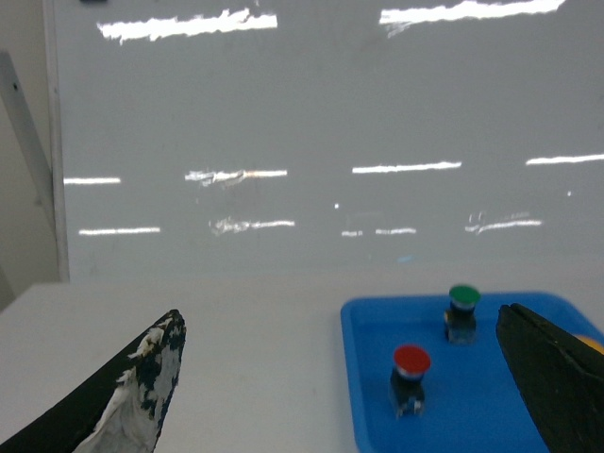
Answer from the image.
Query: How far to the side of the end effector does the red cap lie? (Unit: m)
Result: 0.097 m to the right.
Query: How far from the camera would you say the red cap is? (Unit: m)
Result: Roughly 0.392 m.
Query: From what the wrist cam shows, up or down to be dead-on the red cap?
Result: Down.
